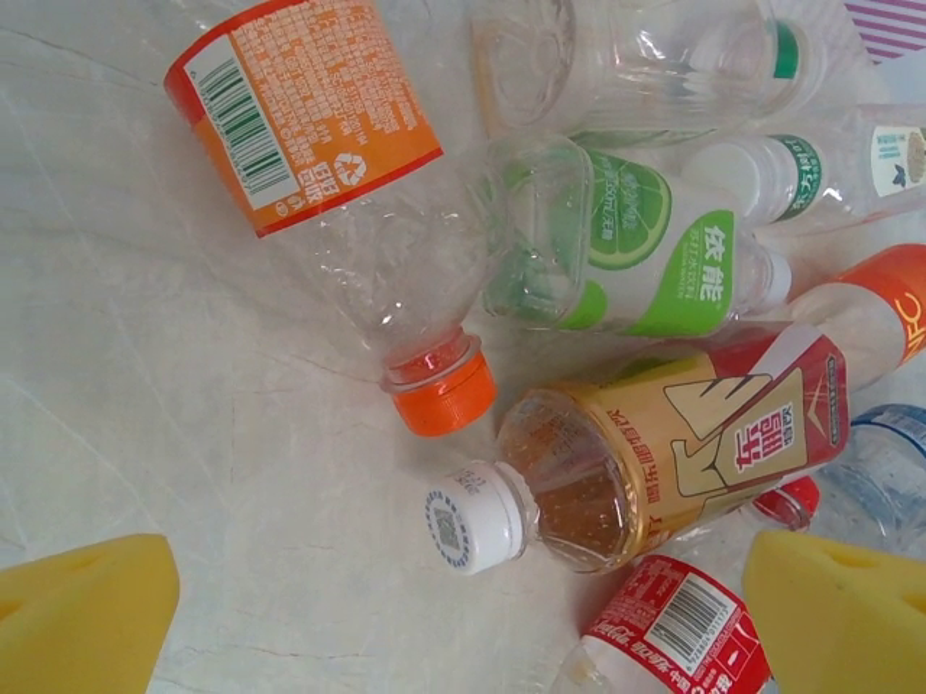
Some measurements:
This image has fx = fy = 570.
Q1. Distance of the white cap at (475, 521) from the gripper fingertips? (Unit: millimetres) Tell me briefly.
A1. approx 69 mm

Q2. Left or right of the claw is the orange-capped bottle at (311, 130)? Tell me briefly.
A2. Left!

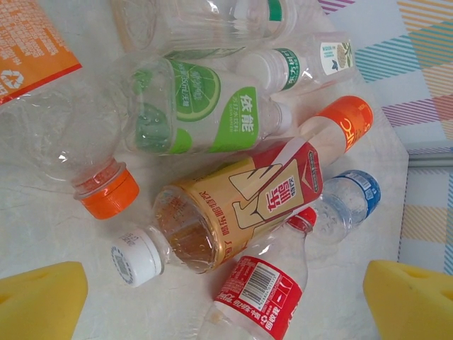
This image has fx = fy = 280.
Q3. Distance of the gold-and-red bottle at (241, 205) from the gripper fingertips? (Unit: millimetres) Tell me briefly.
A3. approx 89 mm

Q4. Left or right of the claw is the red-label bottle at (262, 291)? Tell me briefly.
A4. Right!

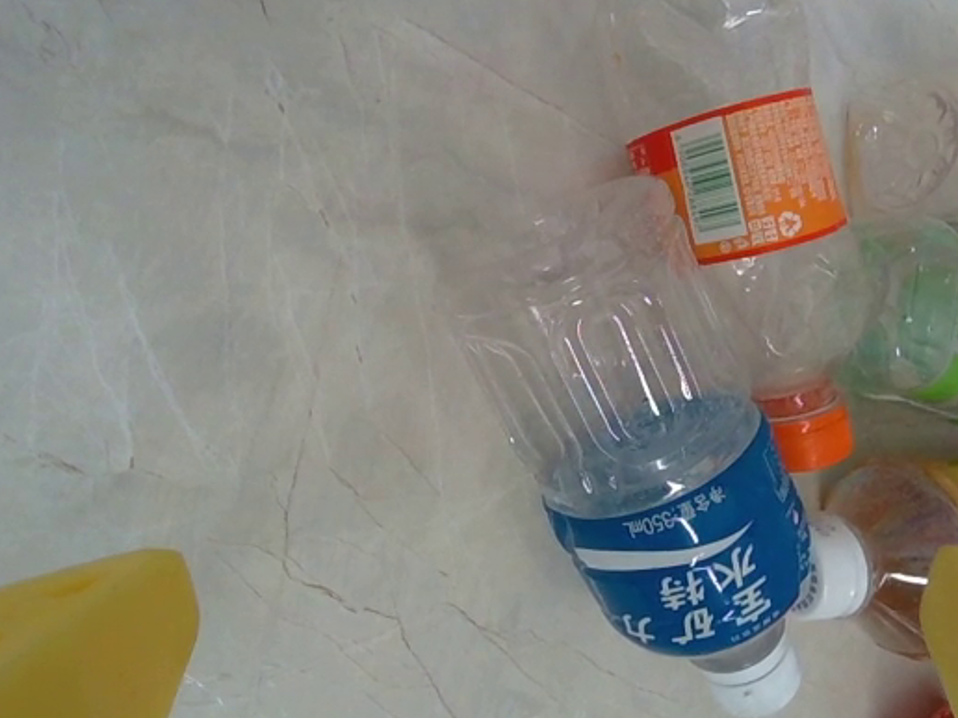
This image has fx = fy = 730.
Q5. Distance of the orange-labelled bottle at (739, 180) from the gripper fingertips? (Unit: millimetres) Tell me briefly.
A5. approx 135 mm

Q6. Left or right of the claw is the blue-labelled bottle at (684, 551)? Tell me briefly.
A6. Right!

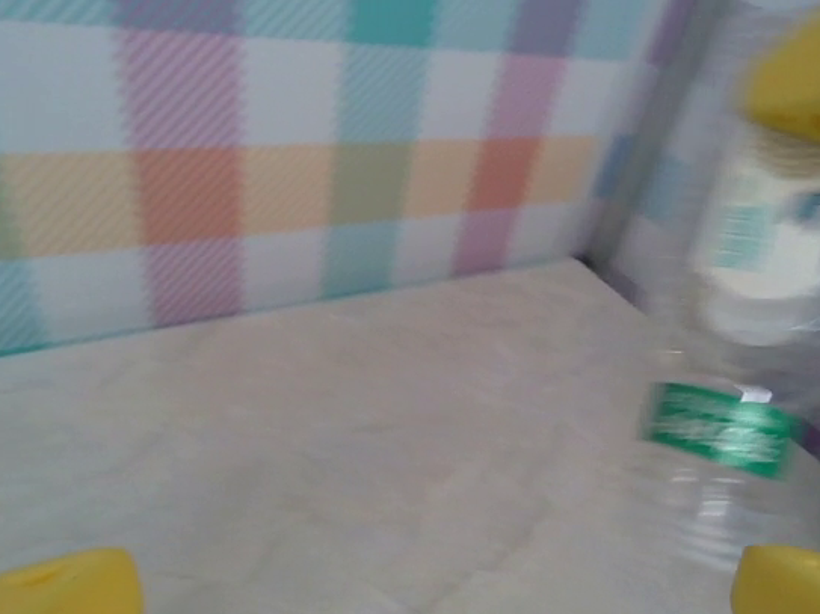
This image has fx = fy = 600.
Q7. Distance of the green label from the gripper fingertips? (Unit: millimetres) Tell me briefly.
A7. approx 109 mm

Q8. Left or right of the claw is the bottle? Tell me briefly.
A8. Right!

